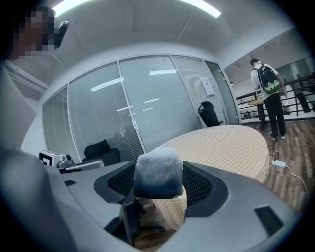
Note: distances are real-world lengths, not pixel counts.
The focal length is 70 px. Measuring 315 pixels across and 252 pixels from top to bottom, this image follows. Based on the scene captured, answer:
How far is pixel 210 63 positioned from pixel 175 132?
8.396 ft

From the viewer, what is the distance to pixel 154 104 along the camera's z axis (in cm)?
113.7

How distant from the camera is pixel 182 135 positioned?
107.1cm

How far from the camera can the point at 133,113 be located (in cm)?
106.5

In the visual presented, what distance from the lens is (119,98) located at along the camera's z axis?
1.028 m

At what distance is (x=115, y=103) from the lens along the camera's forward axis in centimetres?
101.5

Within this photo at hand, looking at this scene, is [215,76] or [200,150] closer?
[200,150]

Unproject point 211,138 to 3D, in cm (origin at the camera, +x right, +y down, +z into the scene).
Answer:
(47.2, 11.3, 56.6)

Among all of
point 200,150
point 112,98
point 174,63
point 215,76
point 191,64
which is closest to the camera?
point 200,150

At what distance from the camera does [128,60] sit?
1.073m

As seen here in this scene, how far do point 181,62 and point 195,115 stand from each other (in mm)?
1226

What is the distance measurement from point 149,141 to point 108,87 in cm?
109.5

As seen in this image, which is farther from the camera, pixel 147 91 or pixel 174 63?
pixel 174 63

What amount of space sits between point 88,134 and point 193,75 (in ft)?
7.393

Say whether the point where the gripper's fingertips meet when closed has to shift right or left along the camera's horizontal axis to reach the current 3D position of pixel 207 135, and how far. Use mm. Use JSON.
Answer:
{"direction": "right", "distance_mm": 518}

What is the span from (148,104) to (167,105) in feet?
1.048

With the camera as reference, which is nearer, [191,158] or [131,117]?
[191,158]

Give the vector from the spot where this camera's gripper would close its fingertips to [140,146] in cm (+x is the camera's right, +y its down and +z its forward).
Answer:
(-25.2, 25.5, 96.0)

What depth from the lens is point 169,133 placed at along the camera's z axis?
117.1cm

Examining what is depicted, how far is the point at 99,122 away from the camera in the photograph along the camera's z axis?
0.953 m

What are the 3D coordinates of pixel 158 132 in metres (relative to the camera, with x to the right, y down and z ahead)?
(0.011, 0.100, 1.133)

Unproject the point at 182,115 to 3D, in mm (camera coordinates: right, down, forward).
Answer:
(427, -176, 1236)

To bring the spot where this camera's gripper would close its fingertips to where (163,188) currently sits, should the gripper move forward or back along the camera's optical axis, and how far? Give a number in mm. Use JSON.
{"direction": "back", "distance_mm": 34}

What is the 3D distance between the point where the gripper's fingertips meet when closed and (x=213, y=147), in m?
0.516

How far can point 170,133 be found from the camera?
3.849ft

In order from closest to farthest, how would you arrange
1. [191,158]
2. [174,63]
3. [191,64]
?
1. [191,158]
2. [174,63]
3. [191,64]

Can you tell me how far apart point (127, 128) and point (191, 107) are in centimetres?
114.8
